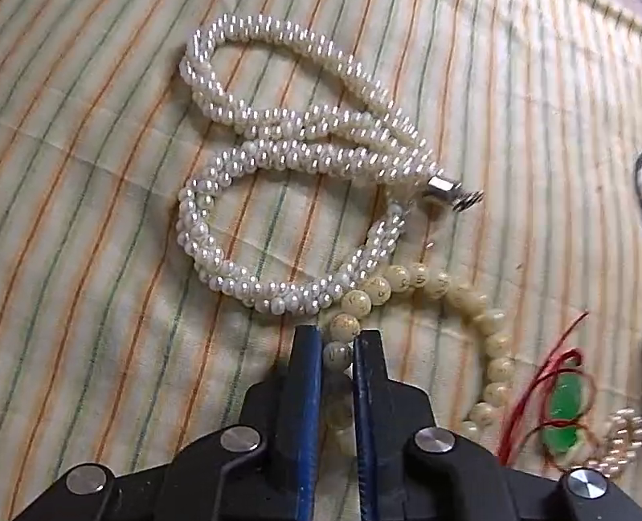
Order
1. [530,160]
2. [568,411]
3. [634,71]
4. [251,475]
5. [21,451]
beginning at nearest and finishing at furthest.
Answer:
[251,475] < [21,451] < [568,411] < [530,160] < [634,71]

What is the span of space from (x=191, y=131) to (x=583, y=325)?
146 mm

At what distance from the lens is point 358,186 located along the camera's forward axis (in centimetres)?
15.0

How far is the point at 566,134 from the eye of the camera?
18.3cm

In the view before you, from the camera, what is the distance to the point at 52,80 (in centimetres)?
13.0

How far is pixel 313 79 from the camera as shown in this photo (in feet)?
0.514

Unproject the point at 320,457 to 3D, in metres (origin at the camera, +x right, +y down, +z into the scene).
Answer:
(0.000, 0.053, 0.125)

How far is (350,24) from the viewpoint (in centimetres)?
16.8

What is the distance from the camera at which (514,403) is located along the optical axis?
142 millimetres

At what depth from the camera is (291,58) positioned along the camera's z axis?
157mm

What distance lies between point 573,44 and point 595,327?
13.9 centimetres

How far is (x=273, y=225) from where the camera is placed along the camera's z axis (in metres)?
0.138

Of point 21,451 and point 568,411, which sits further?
point 568,411

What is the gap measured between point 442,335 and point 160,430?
0.084 m

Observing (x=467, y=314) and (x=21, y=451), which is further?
(x=467, y=314)

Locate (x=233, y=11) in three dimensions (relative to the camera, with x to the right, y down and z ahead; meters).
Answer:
(-0.031, -0.086, 0.156)

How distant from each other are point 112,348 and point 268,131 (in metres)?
0.077

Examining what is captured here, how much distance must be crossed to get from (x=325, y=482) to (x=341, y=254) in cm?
6.4

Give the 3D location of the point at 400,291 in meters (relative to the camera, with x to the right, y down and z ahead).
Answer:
(0.023, 0.009, 0.143)

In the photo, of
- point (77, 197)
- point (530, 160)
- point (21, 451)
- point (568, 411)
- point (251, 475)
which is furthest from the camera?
point (530, 160)

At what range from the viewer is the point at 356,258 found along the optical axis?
14.2 centimetres

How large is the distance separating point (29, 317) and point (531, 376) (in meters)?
0.148

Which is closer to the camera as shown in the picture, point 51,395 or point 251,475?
point 251,475
